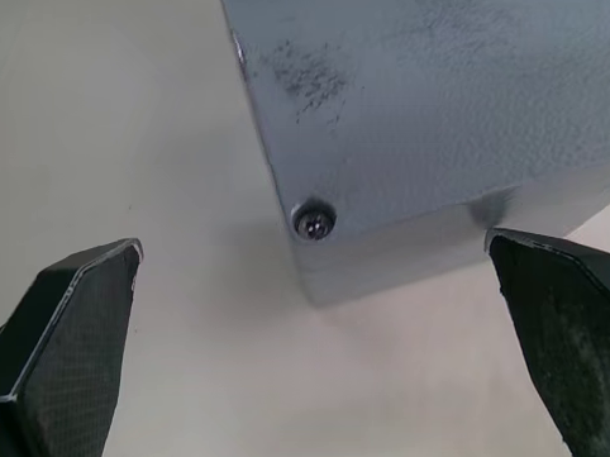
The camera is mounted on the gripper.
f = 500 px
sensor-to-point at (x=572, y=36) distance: 92 mm.
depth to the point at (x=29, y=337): 61 mm.
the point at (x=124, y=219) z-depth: 143 mm.
